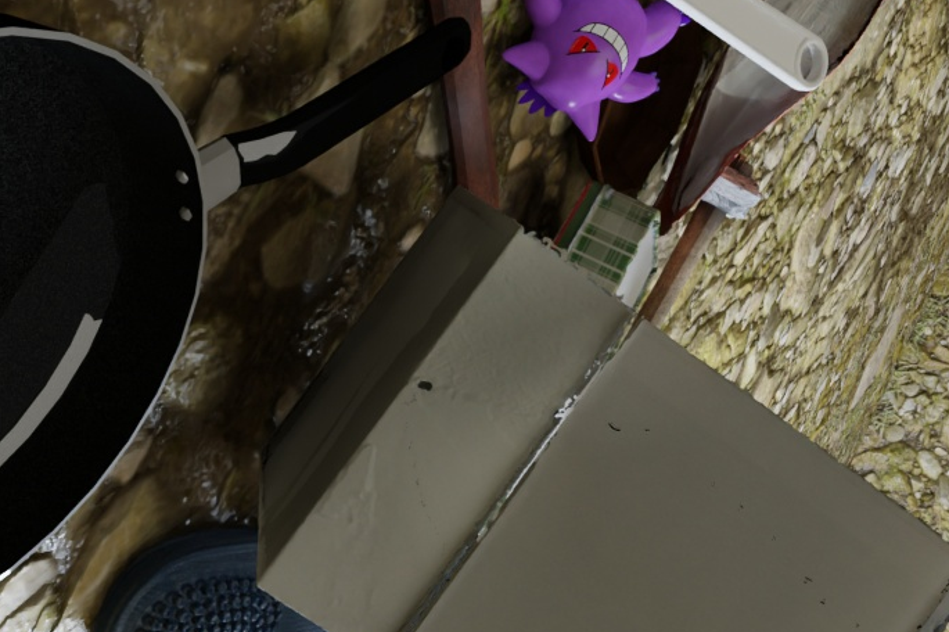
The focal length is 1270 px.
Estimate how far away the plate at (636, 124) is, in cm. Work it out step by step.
Opposite edges: (698, 27), (596, 182)
Actual span: about 11.6 cm
Span in pixels = sqrt((698 - 596)^2 + (182 - 27)^2) = 186 px
Distance from the camera = focal length * actual span / span in pixels = 1270 * 11.6 / 186 = 79.2 cm
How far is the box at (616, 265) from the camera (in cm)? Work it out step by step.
Opposite edges: (616, 188), (480, 532)
Actual span: about 21.5 cm
Span in pixels = sqrt((616 - 480)^2 + (532 - 188)^2) = 370 px
Distance from the camera = focal length * actual span / span in pixels = 1270 * 21.5 / 370 = 73.8 cm
